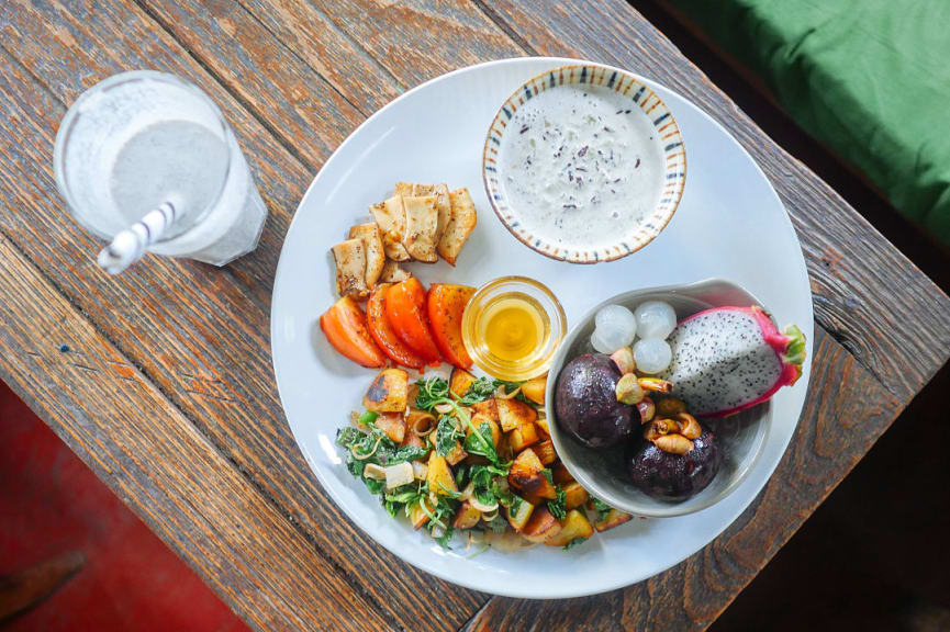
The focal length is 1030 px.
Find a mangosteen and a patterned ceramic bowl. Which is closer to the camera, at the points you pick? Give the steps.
Mangosteen: at (592, 402), depth ≈ 51.5 cm
Patterned ceramic bowl: at (638, 106), depth ≈ 57.0 cm
Compare the depths: 51.5 < 57.0
Closer: mangosteen
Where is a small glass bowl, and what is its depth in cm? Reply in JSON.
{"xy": [547, 336], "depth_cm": 60.2}
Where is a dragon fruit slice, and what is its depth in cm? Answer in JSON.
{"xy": [731, 359], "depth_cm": 51.7}
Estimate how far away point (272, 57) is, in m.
0.613
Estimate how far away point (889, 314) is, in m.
0.608
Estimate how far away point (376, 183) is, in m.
0.592
